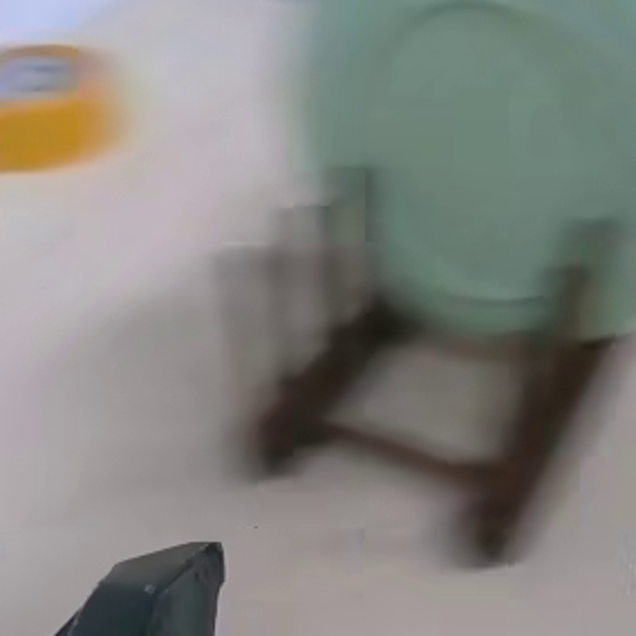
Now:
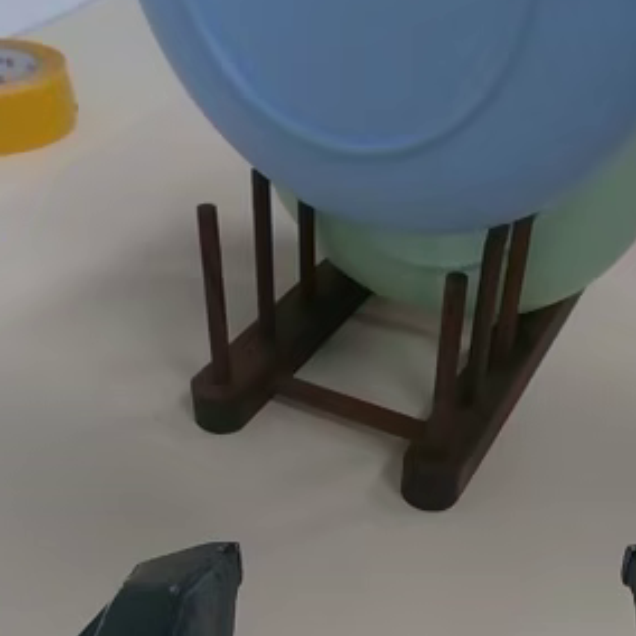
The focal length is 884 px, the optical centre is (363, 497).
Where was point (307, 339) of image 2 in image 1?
[357, 369]
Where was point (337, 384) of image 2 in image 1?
[391, 423]
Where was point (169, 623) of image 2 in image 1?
on the gripper
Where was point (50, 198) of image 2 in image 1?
[93, 214]
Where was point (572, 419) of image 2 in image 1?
out of view
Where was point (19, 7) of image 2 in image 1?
[62, 7]
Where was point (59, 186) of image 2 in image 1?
[103, 201]
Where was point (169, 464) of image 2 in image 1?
[213, 511]
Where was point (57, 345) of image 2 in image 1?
[100, 380]
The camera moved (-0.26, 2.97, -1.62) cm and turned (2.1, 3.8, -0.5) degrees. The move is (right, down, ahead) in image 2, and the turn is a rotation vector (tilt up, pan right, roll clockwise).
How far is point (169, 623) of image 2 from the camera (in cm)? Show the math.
In image 1: it moves with the camera, so can't triangulate
Estimated depth ≈ 7.3 cm
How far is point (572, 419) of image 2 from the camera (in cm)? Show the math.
In image 1: out of view, so can't triangulate
Estimated depth ≈ 37.2 cm
